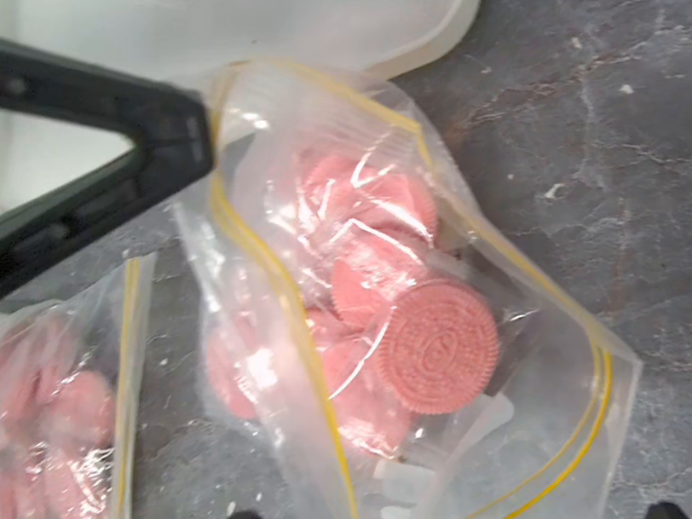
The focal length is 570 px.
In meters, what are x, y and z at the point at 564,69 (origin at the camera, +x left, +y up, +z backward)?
(-0.093, 0.076, -0.228)

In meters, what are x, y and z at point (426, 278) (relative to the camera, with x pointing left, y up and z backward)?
(-0.024, -0.005, -0.165)

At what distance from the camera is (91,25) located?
0.450m

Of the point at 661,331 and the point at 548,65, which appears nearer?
the point at 661,331

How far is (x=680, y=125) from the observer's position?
0.197 m

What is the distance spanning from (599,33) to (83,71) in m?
0.192

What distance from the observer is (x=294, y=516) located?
28.2 centimetres

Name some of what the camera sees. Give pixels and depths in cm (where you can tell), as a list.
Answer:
- round pink cookies (441, 358): 16.9 cm
- clear plastic ziploc bag (492, 442)

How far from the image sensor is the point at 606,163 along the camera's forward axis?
8.35 inches

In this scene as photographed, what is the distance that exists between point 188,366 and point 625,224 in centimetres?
24.3

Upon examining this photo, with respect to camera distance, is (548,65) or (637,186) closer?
(637,186)

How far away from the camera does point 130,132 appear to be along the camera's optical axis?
0.129 m

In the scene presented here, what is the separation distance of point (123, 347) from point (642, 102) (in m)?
0.281

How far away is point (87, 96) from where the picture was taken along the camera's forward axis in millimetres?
122

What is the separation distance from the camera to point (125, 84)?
0.127m

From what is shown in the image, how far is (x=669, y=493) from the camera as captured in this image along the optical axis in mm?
185
